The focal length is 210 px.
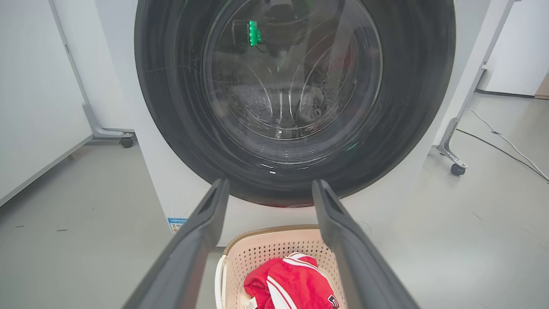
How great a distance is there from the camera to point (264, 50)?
35.4 centimetres

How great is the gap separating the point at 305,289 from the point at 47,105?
111.0 cm

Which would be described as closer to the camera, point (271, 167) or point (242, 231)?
point (271, 167)

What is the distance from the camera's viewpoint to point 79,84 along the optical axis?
917 millimetres

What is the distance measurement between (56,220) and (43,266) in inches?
7.36

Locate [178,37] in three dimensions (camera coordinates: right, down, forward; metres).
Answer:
(-0.141, -0.188, 0.299)

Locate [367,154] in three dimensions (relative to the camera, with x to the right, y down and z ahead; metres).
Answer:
(0.168, -0.022, 0.377)

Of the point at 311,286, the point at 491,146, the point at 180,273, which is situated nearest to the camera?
the point at 180,273

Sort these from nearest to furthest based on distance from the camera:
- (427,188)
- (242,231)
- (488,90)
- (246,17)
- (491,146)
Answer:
(246,17)
(242,231)
(427,188)
(491,146)
(488,90)

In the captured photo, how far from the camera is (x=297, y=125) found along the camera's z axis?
42.9 cm

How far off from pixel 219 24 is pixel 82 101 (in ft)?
3.390

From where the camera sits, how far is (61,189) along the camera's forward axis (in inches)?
31.04

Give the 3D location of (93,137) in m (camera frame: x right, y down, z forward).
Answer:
(-0.927, -0.149, 1.037)

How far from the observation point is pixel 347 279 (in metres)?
0.065

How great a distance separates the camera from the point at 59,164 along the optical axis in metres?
0.929

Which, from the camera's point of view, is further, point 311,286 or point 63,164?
point 63,164

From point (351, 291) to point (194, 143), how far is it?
14.26 inches

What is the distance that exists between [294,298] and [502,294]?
22.59 inches

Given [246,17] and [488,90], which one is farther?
[488,90]

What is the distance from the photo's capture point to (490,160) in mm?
1129

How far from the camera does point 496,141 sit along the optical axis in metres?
1.341

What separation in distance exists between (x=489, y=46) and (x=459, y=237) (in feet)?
2.575

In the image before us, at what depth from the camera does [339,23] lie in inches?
12.47
